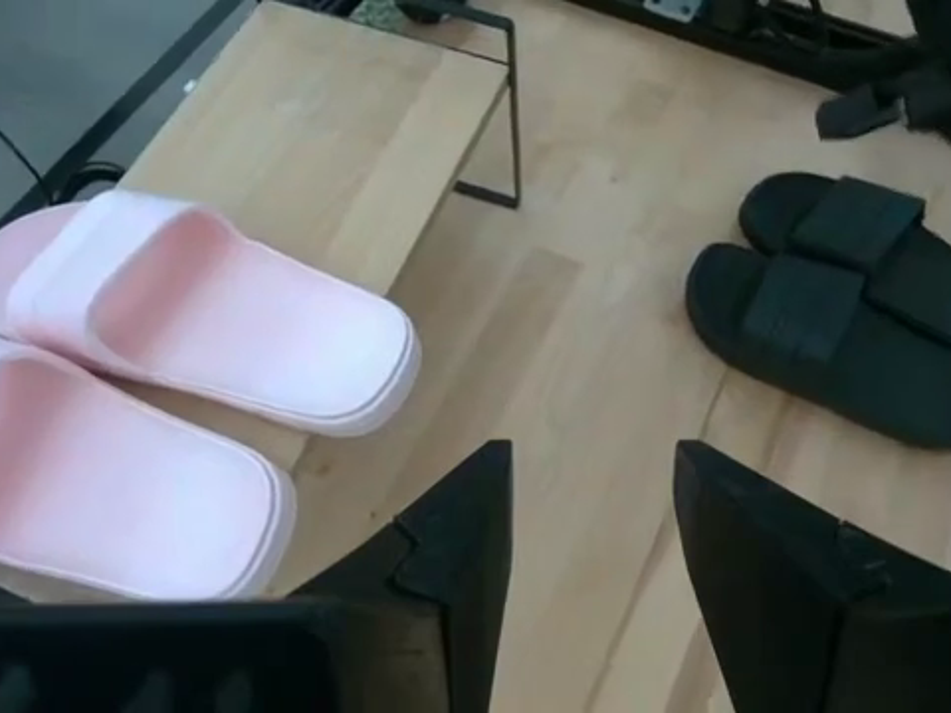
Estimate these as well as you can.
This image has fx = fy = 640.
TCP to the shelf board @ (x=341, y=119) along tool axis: 349 mm.
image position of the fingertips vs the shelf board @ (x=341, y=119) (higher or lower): Lower.
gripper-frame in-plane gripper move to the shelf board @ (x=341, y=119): Left 142 mm, up 62 mm.
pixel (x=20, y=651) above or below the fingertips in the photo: Below.
